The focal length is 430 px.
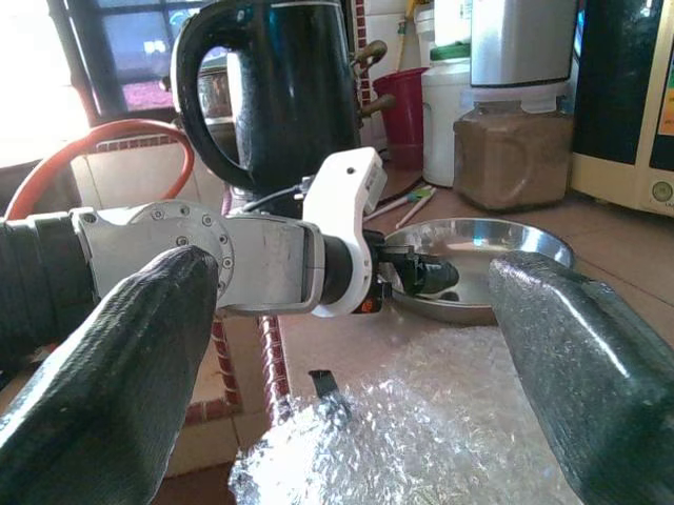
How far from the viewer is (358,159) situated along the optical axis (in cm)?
31.2

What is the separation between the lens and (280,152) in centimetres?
48.9

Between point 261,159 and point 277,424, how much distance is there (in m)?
0.330

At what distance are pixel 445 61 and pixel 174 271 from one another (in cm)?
61.8

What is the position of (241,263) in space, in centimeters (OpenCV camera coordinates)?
(-5.2, 1.0, 22.7)

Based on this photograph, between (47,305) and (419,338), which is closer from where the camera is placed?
(47,305)

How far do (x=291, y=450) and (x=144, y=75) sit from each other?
0.990 metres

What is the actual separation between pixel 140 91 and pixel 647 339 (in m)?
1.100

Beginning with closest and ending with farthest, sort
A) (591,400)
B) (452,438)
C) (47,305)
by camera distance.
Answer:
(591,400) → (47,305) → (452,438)

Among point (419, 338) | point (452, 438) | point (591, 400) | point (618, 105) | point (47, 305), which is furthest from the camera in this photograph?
point (618, 105)

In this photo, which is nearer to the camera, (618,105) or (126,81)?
(618,105)

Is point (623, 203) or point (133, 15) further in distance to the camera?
point (133, 15)

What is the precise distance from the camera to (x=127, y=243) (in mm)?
185

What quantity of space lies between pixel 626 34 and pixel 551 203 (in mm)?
191

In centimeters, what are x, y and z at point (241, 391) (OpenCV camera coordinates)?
(-9.8, 14.9, 42.2)

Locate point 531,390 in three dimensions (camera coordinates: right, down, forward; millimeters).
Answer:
(38, 29, 83)

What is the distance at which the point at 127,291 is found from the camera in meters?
0.071

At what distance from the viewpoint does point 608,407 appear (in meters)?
0.060

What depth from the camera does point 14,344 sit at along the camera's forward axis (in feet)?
0.507

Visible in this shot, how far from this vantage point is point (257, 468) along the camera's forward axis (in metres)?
0.208

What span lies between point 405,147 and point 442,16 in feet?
0.741

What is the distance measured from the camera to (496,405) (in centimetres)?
20.8

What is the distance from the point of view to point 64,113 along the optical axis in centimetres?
96.0
